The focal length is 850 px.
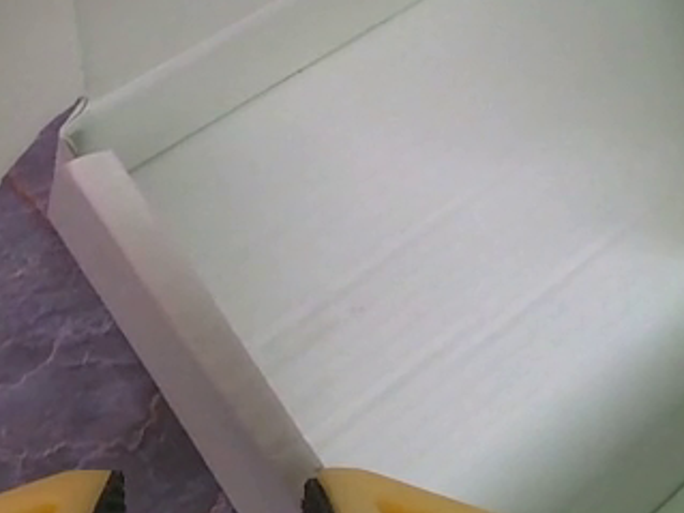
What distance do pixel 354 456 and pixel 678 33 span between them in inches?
4.25

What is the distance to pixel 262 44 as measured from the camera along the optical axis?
0.13 meters

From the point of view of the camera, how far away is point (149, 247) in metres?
0.10

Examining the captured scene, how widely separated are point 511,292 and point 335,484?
0.259ft

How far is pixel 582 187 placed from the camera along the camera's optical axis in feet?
0.55

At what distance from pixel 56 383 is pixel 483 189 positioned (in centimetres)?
8.2

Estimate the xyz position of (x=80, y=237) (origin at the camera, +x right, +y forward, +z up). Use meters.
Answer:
(-0.036, 0.114, 0.003)

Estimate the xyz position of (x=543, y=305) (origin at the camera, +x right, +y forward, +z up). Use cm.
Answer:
(3.5, 16.0, -0.9)

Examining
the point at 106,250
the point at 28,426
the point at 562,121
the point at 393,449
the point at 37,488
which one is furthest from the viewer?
the point at 562,121

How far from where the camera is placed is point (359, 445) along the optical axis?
0.471 ft

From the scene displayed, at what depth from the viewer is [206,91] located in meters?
0.13

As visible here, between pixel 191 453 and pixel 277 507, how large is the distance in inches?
1.25

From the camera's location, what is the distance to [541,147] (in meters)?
0.16

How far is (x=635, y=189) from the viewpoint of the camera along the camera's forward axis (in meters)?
0.17

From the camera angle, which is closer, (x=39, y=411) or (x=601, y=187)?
(x=39, y=411)

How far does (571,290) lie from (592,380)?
0.054 feet

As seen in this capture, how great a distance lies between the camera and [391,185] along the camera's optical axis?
0.15 m

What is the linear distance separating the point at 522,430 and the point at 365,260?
0.04 m

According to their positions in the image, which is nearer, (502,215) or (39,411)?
(39,411)

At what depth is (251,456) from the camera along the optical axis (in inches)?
4.01

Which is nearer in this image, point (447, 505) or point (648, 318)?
point (447, 505)

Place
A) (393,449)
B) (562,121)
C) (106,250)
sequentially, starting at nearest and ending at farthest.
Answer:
(106,250) < (393,449) < (562,121)

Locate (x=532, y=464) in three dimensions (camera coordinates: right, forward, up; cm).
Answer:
(3.2, 15.5, -3.6)
